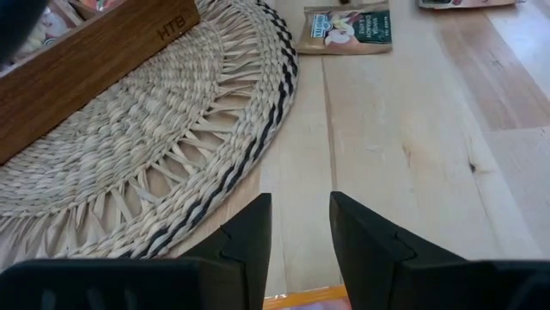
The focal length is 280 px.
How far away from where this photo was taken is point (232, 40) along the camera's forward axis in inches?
10.12

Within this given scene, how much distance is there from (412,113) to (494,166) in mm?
54

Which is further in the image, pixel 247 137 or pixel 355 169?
pixel 247 137

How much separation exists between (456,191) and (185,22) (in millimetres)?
273

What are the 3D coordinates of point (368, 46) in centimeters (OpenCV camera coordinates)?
(7.5, -9.1, 22.6)

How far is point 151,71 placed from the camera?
25.3cm

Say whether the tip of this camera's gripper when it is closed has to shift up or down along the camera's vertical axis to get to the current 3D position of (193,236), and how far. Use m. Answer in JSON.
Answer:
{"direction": "down", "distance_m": 0.026}

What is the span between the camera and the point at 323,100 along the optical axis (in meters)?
0.202

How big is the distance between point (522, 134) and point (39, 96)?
0.330 m

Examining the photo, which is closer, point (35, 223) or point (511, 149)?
point (511, 149)

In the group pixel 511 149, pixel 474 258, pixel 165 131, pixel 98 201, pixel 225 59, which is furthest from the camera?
pixel 225 59

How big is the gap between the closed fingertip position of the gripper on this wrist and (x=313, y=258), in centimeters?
4.5

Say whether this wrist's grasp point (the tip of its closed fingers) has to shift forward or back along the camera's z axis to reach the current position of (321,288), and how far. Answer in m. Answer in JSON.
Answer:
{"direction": "forward", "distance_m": 0.023}

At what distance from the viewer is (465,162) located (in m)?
0.155

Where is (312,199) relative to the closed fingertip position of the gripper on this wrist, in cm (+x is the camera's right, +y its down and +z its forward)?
(1.0, 0.5, 5.0)

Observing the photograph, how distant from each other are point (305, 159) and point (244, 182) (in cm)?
4.1

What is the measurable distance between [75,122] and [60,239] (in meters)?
0.107

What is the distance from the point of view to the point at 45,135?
0.227 m

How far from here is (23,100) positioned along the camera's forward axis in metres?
0.206

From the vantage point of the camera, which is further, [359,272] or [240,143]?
[240,143]

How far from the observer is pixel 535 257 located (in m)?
0.124

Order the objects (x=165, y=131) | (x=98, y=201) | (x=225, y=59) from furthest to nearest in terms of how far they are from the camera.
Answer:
(x=225, y=59)
(x=165, y=131)
(x=98, y=201)

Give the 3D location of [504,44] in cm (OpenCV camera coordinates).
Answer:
(16.7, -8.3, 20.1)

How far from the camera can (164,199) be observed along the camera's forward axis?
170mm

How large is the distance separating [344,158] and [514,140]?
0.096 m

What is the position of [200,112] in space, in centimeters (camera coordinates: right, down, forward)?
(-5.7, -3.4, 21.0)

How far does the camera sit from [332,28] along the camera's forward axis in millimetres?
245
